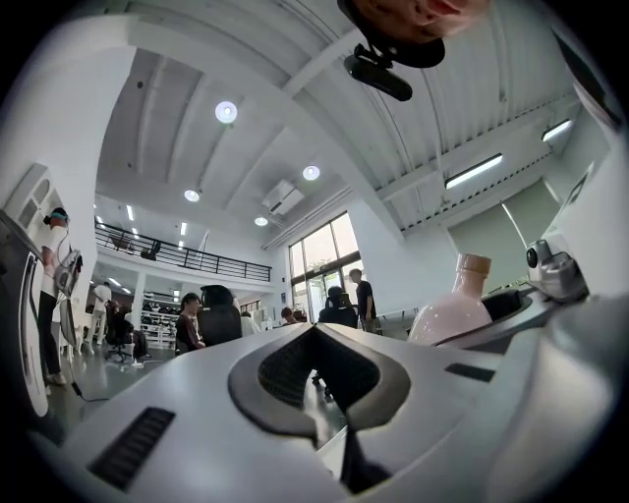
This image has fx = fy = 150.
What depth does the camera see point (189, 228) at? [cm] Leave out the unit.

538.3

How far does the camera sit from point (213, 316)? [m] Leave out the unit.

0.931

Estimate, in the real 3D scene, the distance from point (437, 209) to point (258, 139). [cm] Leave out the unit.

543.3

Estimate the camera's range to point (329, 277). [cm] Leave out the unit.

528.4

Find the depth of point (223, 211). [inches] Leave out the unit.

242.7

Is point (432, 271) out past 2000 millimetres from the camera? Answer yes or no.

yes

